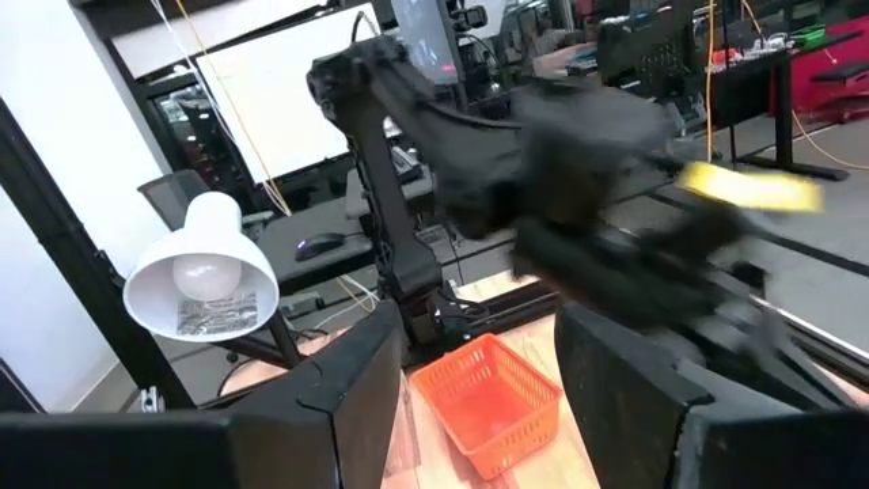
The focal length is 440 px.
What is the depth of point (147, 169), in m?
3.060
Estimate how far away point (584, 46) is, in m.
2.172
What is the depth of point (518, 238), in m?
0.292
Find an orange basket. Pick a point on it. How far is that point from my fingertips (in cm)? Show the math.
Where the fingertips would meet: pixel (485, 319), depth: about 10.9 cm
Orange basket: pixel (490, 395), depth: about 52.6 cm
Ahead = object depth - fingertip depth = 52.6 - 10.9 = 41.7 cm
Right of the fingertips: about 4.7 cm
Down from the fingertips: about 16.3 cm
Straight-line distance = sqrt(ahead^2 + right^2 + down^2) = sqrt(41.7^2 + 4.7^2 + 16.3^2) = 45.0 cm
